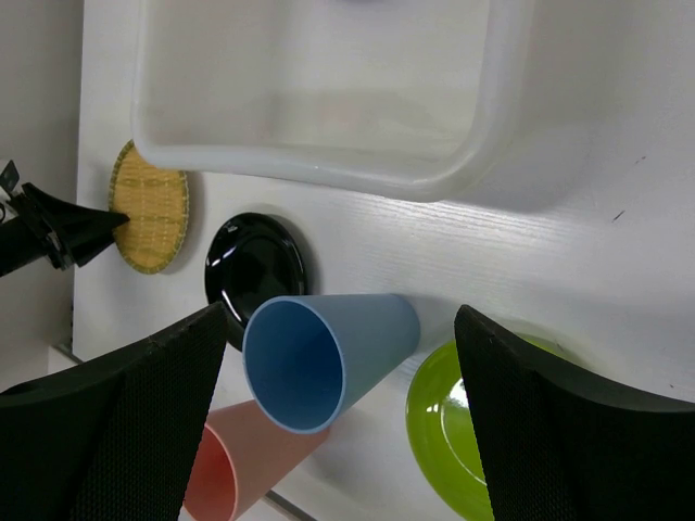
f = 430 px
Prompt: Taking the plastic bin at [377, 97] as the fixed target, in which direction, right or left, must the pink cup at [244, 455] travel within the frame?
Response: right

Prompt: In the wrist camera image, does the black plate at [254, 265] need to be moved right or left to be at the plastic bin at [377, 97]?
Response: right

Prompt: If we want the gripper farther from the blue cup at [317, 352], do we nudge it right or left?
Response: right

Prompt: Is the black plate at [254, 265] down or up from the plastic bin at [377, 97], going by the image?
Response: down

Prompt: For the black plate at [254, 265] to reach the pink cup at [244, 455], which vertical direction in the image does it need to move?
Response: down

